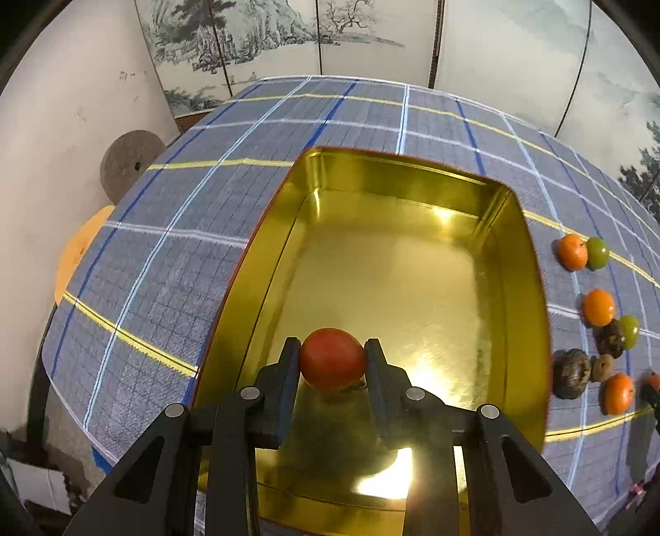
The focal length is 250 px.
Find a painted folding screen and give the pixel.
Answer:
(288, 32)

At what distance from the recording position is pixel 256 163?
25.6 centimetres

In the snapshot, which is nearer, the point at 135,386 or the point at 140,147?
the point at 135,386

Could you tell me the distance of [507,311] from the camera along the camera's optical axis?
0.158 m

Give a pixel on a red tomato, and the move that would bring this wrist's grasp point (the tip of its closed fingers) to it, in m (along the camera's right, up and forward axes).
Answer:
(332,358), offset (0.001, 0.001, -0.027)

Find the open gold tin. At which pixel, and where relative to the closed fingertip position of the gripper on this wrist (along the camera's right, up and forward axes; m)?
[412, 173], offset (0.066, 0.119, 0.052)

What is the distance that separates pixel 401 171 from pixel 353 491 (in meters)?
0.227

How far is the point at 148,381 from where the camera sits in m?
0.143

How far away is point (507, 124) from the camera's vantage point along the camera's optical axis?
0.327m

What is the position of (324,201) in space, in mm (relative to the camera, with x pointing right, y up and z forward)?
(-6, 67, 213)

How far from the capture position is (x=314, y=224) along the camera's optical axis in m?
0.202

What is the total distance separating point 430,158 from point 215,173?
247mm

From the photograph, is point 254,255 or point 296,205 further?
point 296,205

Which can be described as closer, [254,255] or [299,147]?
[254,255]

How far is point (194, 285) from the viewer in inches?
7.19

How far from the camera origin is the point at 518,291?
0.494ft

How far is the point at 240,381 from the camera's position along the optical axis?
142 millimetres

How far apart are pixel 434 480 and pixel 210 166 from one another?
1.099 ft

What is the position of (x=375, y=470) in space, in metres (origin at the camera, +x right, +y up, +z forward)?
(0.026, -0.112, 0.116)

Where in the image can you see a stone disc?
(127, 163)

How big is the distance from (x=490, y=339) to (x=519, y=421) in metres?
0.064
